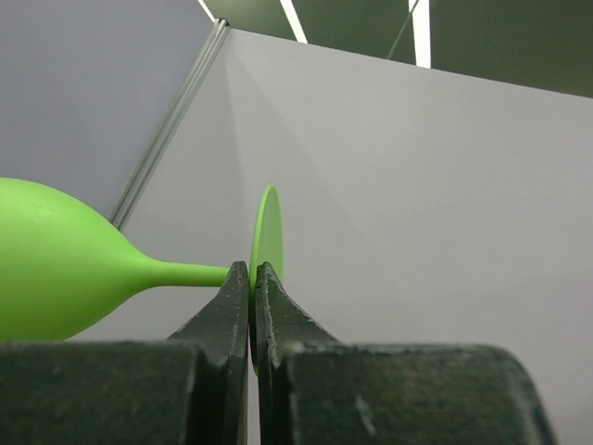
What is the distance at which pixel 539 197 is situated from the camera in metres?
0.663

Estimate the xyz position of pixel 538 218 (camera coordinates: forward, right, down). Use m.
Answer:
(0.656, 0.373, -0.007)

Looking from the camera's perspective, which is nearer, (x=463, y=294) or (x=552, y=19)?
(x=463, y=294)

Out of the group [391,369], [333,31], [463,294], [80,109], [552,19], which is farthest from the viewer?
[333,31]

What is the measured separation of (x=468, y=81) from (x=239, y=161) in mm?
458

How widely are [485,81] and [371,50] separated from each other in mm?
1549

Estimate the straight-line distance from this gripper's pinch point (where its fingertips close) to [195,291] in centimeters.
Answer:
71.0

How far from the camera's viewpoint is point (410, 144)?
0.747 metres

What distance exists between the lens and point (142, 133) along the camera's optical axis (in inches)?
35.17

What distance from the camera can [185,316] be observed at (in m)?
0.811

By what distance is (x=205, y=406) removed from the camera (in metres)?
0.040

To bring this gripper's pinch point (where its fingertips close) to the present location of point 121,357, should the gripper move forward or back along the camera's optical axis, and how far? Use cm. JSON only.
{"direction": "back", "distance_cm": 11.6}

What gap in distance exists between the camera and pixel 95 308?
0.152m

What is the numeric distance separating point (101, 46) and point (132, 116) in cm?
15.8

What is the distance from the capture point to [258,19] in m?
2.188

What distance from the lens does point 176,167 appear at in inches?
35.74

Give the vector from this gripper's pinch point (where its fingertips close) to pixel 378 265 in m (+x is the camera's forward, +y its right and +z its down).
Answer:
(0.569, 0.157, 0.058)

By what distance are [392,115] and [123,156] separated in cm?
58.1

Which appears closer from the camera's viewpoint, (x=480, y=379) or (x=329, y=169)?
(x=480, y=379)

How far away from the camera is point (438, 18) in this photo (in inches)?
80.67

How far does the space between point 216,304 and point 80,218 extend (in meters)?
0.092

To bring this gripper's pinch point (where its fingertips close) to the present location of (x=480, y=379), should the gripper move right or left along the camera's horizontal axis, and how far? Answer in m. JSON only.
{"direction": "right", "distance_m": 0.031}

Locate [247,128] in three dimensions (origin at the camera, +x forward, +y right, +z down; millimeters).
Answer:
(869, -108, -205)

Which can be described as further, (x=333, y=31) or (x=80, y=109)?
(x=333, y=31)

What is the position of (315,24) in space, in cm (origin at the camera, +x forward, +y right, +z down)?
(217.7, 9.8, -106.9)

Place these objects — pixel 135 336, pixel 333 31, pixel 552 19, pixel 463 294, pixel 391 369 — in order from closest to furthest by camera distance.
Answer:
pixel 391 369 < pixel 463 294 < pixel 135 336 < pixel 552 19 < pixel 333 31

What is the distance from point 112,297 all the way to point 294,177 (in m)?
0.668
